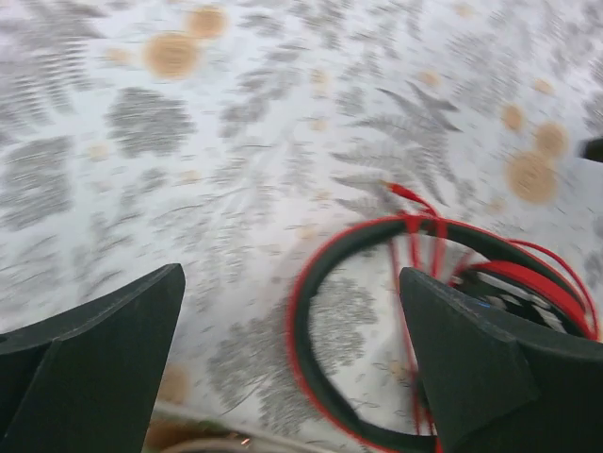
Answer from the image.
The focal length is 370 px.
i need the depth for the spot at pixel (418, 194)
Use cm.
From the viewpoint of this photo, the spot at pixel (418, 194) is 29.8 cm away.

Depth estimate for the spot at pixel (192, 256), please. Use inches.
Seen from the camera, the spot at pixel (192, 256) lies at a depth of 10.6 in.

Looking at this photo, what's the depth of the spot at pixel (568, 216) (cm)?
The spot at pixel (568, 216) sits 31.2 cm from the camera.

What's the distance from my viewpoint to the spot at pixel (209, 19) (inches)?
Seen from the camera, the spot at pixel (209, 19) lies at a depth of 11.8 in.

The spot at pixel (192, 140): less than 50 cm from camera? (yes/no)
yes

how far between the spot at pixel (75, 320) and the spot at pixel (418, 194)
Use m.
The spot at pixel (75, 320) and the spot at pixel (418, 194) sit about 0.264 m from each other.

